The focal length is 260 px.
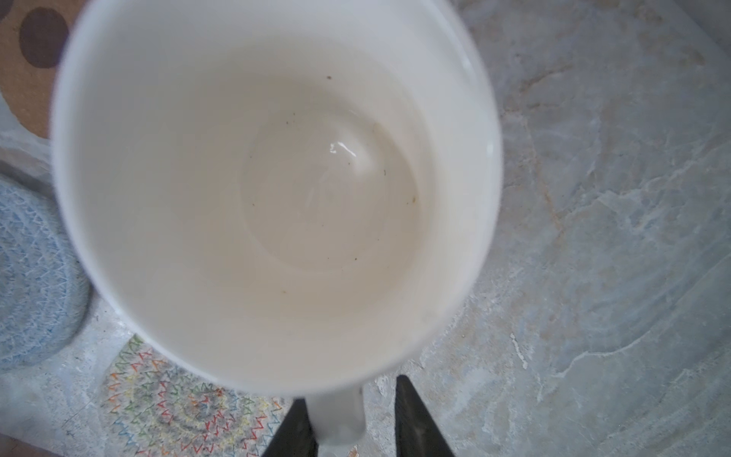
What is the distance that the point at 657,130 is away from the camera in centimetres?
15.4

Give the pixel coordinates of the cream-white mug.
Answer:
(276,189)

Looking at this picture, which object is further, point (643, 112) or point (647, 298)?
point (647, 298)

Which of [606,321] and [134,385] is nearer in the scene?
[134,385]

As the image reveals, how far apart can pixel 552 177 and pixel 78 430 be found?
321mm

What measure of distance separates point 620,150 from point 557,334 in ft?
0.368

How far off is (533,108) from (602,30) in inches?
2.03

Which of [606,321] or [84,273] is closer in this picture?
[84,273]

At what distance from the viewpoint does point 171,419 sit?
15.3 centimetres

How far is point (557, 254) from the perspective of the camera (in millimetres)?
162

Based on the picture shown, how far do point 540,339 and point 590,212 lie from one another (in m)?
0.081

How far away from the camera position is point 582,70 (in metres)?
0.145

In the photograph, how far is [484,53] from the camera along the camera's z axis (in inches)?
5.49

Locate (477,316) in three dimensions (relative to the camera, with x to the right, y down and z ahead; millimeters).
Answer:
(80, 41, 164)

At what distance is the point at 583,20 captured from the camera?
0.141 metres

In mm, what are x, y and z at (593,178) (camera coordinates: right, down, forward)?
(146, -39, 156)

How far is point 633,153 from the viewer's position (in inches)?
6.10

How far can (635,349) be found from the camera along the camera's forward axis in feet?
0.583
